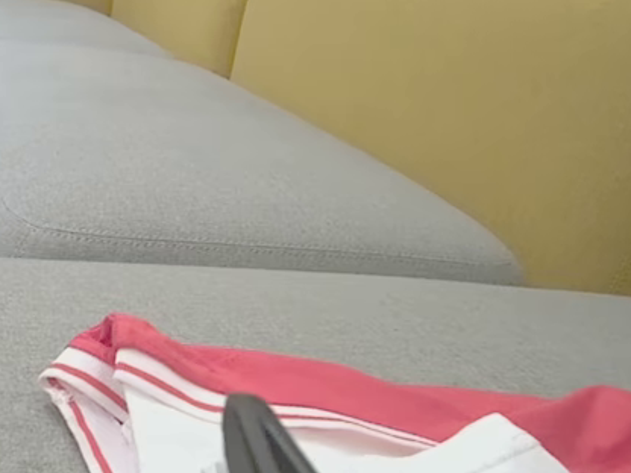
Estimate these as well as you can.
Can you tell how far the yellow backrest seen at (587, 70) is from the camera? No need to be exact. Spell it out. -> Eighty-eight centimetres.
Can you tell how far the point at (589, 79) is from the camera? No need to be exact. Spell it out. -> Eighty-eight centimetres.
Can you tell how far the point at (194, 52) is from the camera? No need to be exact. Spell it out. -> One hundred eighty-seven centimetres.
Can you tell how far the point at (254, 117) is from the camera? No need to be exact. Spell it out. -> One hundred seven centimetres.
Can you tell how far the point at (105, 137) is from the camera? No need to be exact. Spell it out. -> Seventy-nine centimetres.
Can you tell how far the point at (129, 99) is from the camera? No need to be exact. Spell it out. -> One hundred centimetres.
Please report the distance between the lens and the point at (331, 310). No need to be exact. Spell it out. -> Forty-four centimetres.
